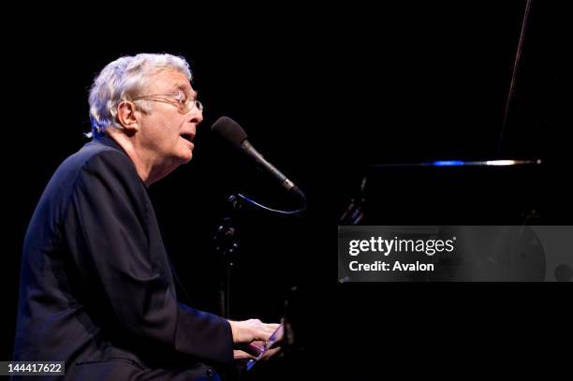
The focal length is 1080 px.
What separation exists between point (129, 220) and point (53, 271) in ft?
1.01

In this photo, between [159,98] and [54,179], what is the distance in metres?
0.91

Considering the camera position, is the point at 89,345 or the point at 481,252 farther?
the point at 481,252

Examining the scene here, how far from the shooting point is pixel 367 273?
6363 millimetres

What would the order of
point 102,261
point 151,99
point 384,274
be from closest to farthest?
point 102,261 < point 151,99 < point 384,274

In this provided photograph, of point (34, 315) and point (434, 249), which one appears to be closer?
point (34, 315)

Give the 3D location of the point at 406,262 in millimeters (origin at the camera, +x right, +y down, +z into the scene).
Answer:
(700, 419, 6285)

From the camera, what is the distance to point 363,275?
6352mm

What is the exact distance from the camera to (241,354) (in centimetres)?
434

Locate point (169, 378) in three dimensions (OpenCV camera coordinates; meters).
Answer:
(-0.37, 0.60, 3.42)

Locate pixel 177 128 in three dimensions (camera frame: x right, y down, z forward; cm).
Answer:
(-46, -26, 452)

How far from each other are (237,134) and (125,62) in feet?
1.86

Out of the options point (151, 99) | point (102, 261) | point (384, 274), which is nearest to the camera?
point (102, 261)

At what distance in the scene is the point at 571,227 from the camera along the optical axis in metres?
6.29

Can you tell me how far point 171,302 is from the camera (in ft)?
11.2

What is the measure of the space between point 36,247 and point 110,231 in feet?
1.32

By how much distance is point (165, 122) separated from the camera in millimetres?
4441

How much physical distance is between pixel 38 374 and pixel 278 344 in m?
0.73

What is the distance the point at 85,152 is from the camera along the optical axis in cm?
369

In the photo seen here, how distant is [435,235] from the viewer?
257 inches

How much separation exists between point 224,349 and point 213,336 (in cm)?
7

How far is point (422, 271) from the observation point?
20.2ft

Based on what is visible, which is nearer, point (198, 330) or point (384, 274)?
point (198, 330)
